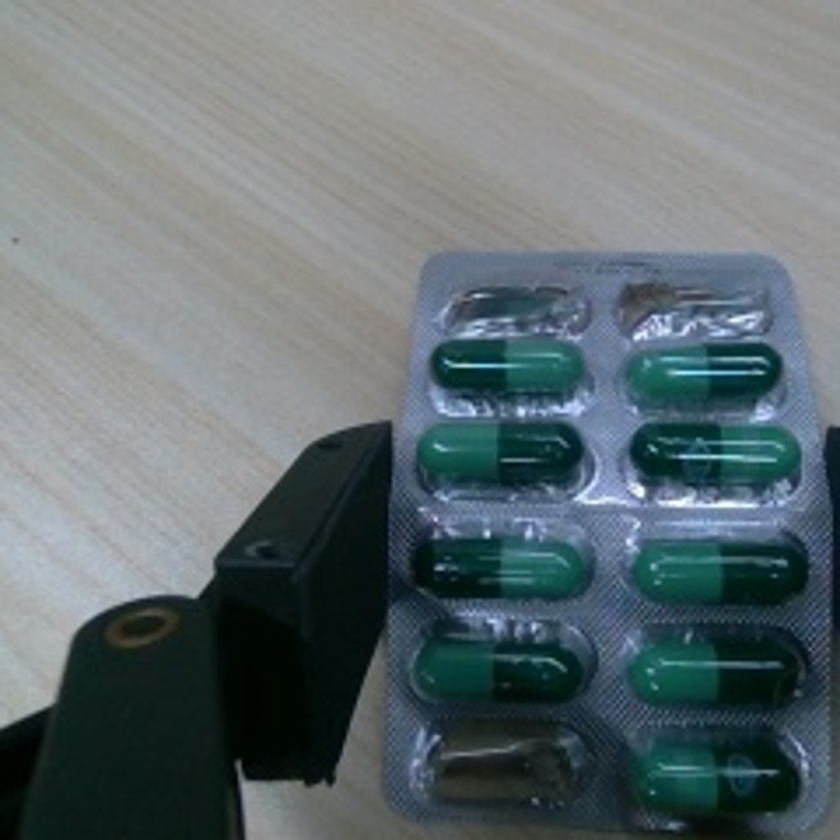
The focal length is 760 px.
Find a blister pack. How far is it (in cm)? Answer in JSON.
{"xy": [610, 558], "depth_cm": 8.4}
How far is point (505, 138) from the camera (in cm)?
12.6
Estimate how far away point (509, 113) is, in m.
0.13
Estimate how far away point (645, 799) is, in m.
0.08
